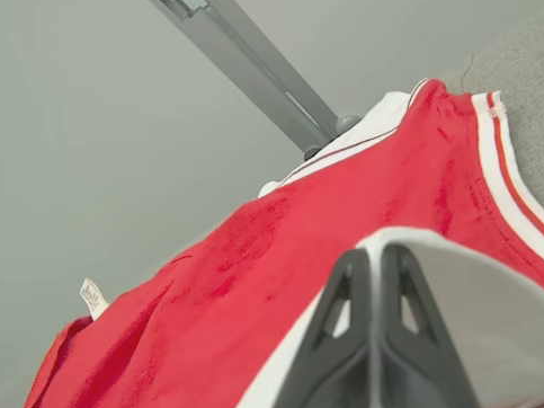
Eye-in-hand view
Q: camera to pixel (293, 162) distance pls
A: 79.9 centimeters
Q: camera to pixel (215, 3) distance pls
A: 69.2 centimeters
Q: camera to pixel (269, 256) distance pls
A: 35.5 centimeters
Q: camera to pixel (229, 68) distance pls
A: 73.8 centimeters
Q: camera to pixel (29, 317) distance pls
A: 108.2 centimeters
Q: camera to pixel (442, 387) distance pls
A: 6.9 centimeters
